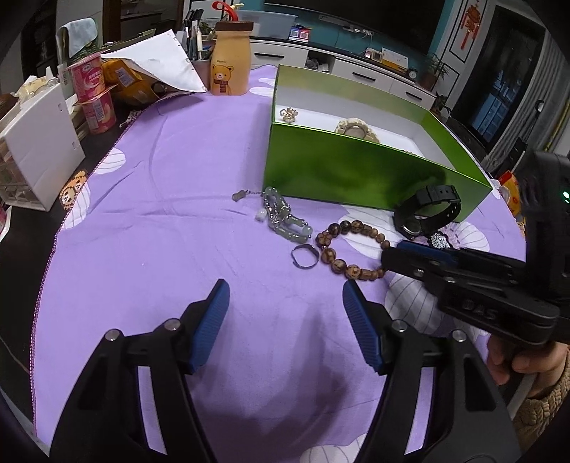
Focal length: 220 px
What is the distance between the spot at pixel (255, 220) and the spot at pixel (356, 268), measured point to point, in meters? approx. 0.090m
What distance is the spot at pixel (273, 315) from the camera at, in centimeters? approx. 13.9cm
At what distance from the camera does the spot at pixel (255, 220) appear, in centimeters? approx. 18.0cm
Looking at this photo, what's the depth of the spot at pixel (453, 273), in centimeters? approx. 9.9cm
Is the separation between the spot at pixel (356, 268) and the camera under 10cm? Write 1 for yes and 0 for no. 0
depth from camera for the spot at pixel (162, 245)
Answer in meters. approx. 0.151m
